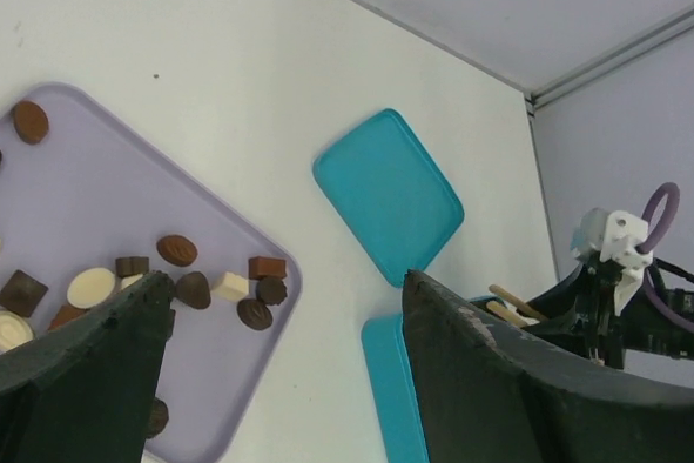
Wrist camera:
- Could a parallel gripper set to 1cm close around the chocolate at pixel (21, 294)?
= no
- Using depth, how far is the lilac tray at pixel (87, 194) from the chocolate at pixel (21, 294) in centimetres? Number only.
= 10.2
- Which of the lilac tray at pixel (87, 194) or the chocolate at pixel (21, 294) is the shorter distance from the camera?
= chocolate
